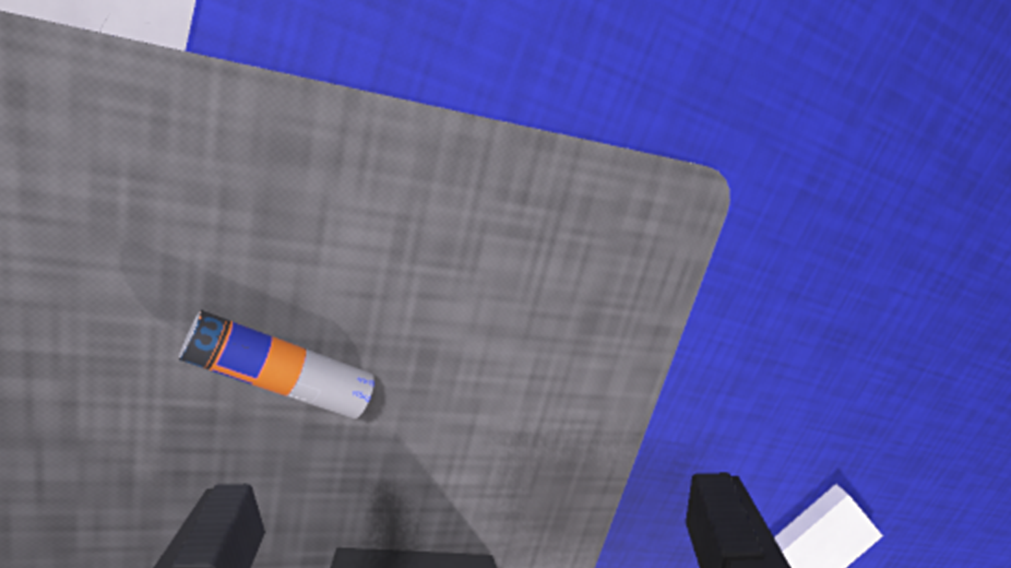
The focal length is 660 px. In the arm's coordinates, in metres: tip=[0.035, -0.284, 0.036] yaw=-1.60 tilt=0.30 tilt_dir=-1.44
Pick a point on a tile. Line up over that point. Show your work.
Tile: pixel (827, 539)
Where the gripper would land: (392, 285)
Offset right in the picture ~ 0.230 m
Offset up in the picture ~ -0.192 m
Picture right, in the arm's axes = (cos(yaw), sin(yaw)) = (cos(-1.60), sin(-1.60)) = (-0.029, -1.000)
Picture up, in the arm's axes = (-sin(yaw), cos(yaw)) = (1.000, -0.029)
Move = offset right * picture right + offset up * picture up = 0.230 * (-0.029, -1.000) + (-0.192) * (1.000, -0.029) = (-0.199, -0.224) m
New position = tip + move = (0.035, -0.284) + (-0.199, -0.224) = (-0.164, -0.508) m
Length of the move = sqrt((-0.199)**2 + (-0.224)**2) = 0.300 m
Lined up before moving (within 0.02 m)? 0.300 >= 0.02, so no
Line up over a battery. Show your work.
Battery: pixel (275, 366)
Where the gripper would land: (392, 285)
Offset right in the picture ~ -0.045 m
Offset up in the picture ~ -0.016 m
Picture right, in the arm's axes = (cos(yaw), sin(yaw)) = (cos(-1.60), sin(-1.60)) = (-0.029, -1.000)
Picture up, in the arm's axes = (-sin(yaw), cos(yaw)) = (1.000, -0.029)
Move = offset right * picture right + offset up * picture up = -0.045 * (-0.029, -1.000) + (-0.016) * (1.000, -0.029) = (-0.015, 0.045) m
New position = tip + move = (0.035, -0.284) + (-0.015, 0.045) = (0.020, -0.239) m
Length of the move = sqrt((-0.015)**2 + 0.045**2) = 0.047 m
Lined up before moving (within 0.02 m)? 0.047 >= 0.02, so no
